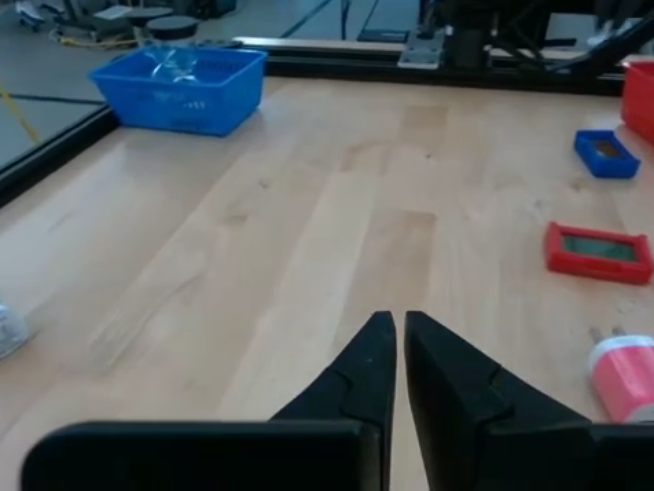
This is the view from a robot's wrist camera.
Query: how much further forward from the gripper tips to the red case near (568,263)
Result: Moving straight along its axis, the tool tip reaches the level of the red case near (568,263) after 169 mm.
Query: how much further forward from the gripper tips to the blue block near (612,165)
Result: Moving straight along its axis, the tool tip reaches the level of the blue block near (612,165) after 280 mm.
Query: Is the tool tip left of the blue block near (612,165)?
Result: Yes
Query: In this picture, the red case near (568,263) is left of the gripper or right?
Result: Aligning the TCP with the red case near (568,263) requires a shift to the right.
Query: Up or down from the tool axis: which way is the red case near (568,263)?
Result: For pointing at the red case near (568,263), the required vertical shift in the end effector's frame is down.
